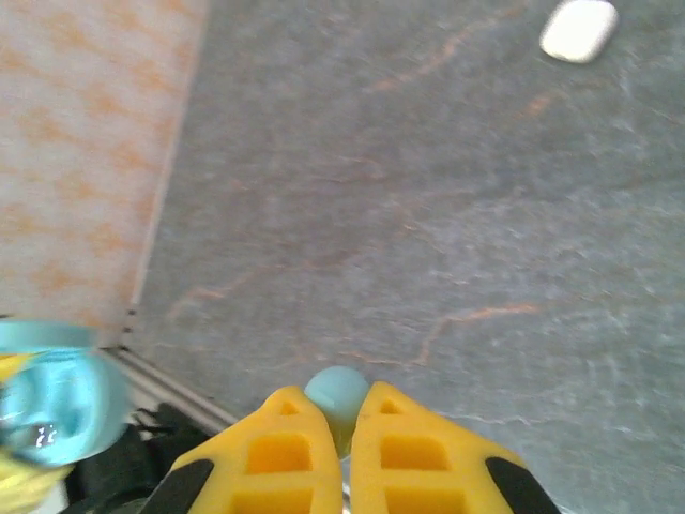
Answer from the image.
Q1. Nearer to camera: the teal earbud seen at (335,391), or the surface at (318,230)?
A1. teal earbud seen at (335,391)

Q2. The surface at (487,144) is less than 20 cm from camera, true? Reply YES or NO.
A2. NO

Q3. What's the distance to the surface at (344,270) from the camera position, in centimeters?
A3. 43.5

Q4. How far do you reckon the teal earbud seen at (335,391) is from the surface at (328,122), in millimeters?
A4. 436

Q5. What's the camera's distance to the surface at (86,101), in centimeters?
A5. 63.8

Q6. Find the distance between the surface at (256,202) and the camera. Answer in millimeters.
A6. 531

